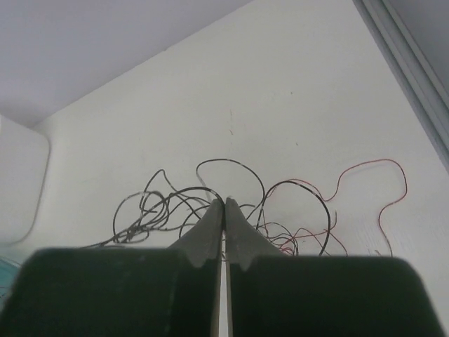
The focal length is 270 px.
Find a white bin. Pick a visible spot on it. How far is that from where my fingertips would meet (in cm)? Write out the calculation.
Where the fingertips would meet: at (224, 201), depth ≈ 14.9 cm
White bin: at (24, 147), depth ≈ 68.2 cm
Forward = object depth - fingertip depth = 68.2 - 14.9 = 53.3 cm
Right of the fingertips ≈ -51.1 cm
Down from the fingertips ≈ -6.9 cm
Distance = sqrt(forward^2 + right^2 + down^2) = sqrt(53.3^2 + (-51.1)^2 + (-6.9)^2) = 74.2 cm
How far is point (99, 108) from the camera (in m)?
0.758
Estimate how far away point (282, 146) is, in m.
0.530
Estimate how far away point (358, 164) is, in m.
0.468
